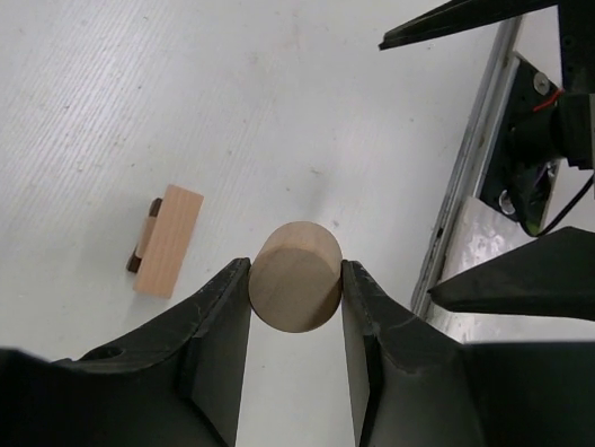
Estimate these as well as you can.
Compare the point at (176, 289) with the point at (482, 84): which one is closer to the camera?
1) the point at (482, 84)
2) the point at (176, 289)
2
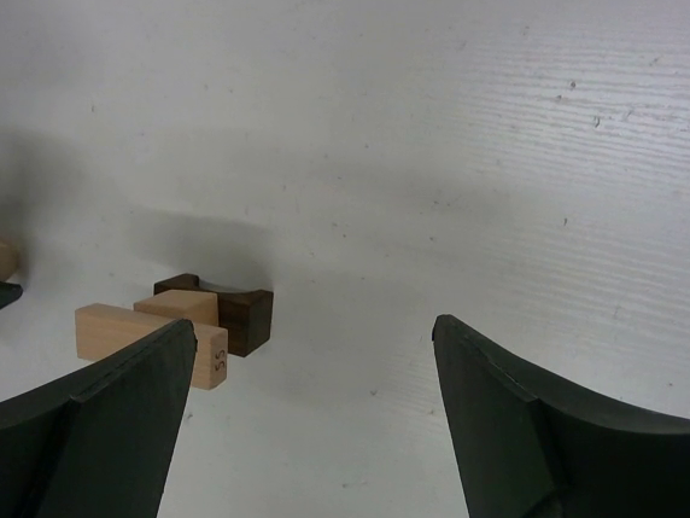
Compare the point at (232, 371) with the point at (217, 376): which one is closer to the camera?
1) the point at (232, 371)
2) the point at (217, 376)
2
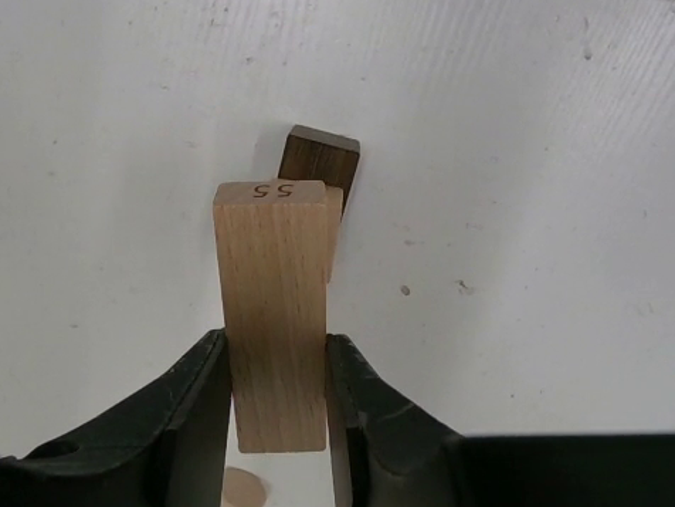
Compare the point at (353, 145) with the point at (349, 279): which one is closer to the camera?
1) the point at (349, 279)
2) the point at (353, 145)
2
